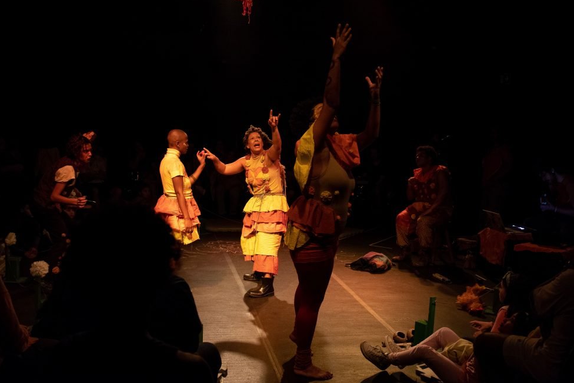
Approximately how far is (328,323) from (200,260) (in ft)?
8.92

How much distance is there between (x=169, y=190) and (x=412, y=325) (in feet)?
9.09

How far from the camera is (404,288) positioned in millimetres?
5531

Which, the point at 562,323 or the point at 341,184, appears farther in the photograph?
the point at 341,184

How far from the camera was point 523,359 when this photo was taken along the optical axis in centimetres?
254

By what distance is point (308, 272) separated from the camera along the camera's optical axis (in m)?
3.21

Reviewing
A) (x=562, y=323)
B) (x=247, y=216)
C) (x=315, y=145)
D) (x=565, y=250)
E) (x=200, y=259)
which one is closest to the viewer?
(x=562, y=323)

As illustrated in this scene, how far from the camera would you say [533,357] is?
2485 mm

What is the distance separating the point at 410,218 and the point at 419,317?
227 cm

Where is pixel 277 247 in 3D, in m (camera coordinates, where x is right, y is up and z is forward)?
(-0.10, -0.59, 5.05)

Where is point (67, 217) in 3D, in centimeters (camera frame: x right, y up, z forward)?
(-237, -28, 526)

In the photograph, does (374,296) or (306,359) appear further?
(374,296)

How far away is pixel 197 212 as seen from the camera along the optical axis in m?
5.27

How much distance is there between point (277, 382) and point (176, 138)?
2.81m

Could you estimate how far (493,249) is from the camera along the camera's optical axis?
5469 mm

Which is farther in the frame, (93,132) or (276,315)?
(93,132)

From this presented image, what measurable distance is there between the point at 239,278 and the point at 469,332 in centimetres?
261

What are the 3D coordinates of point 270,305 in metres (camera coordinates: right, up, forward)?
(-0.17, -1.12, 4.80)

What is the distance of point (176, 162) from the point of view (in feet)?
16.3

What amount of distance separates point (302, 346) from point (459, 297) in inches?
96.0

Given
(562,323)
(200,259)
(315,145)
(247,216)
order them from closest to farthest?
(562,323)
(315,145)
(247,216)
(200,259)

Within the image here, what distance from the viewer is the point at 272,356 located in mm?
3635

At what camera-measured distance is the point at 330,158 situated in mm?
3163
